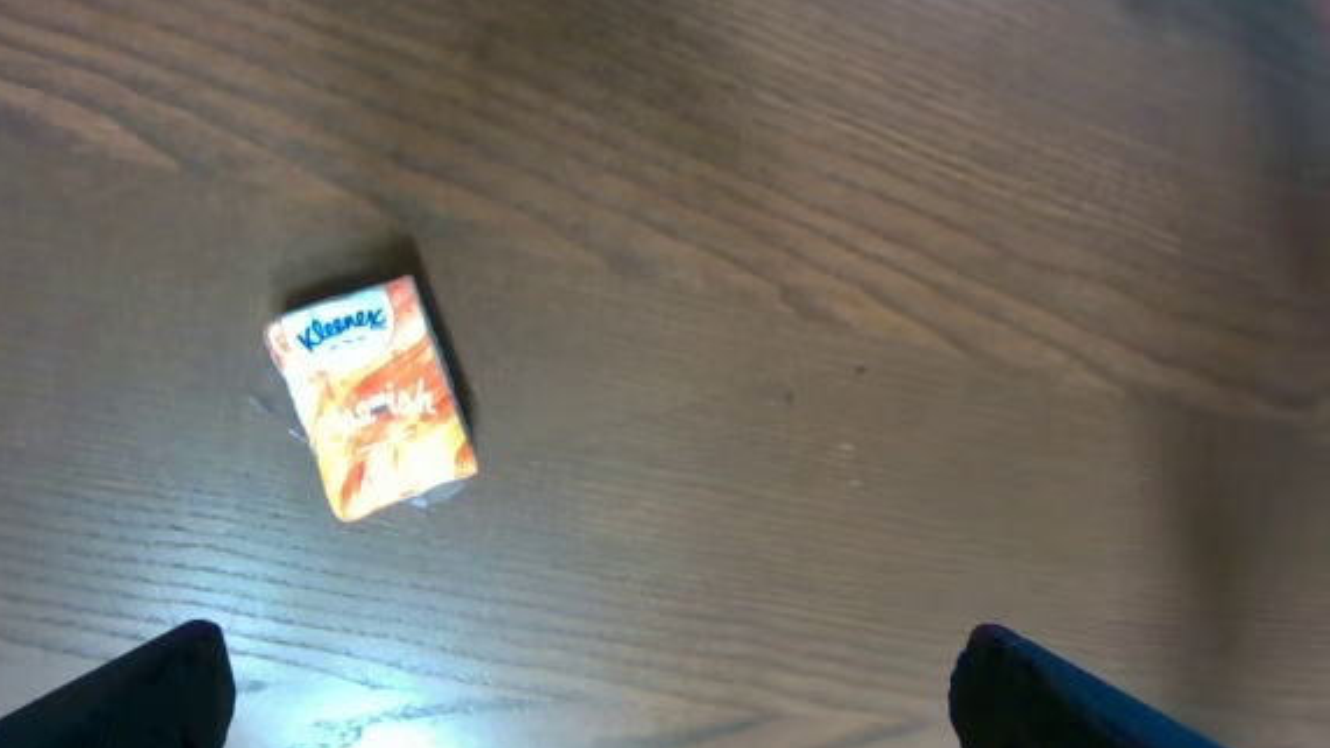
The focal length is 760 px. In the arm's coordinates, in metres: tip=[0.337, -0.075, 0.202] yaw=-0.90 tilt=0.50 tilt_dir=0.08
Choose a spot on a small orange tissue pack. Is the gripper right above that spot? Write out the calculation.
Small orange tissue pack: at (355, 348)
Where the gripper would land: (437, 471)
Offset right in the image ≈ -0.028 m
Offset up in the image ≈ 0.042 m
Image right, in the arm's axes = (cos(yaw), sin(yaw)) = (cos(-0.90), sin(-0.90)) = (0.622, -0.783)
Image up, in the arm's axes = (-sin(yaw), cos(yaw)) = (0.783, 0.622)
Move = offset right * image right + offset up * image up = -0.028 * (0.622, -0.783) + 0.042 * (0.783, 0.622) = (0.015, 0.048) m
Goal = tip + move = (0.337, -0.075) + (0.015, 0.048) = (0.352, -0.027) m
Distance to move = sqrt(0.015^2 + 0.048^2) = 0.050 m
Lined up (within 0.02 m)? 0.050 >= 0.02, so no
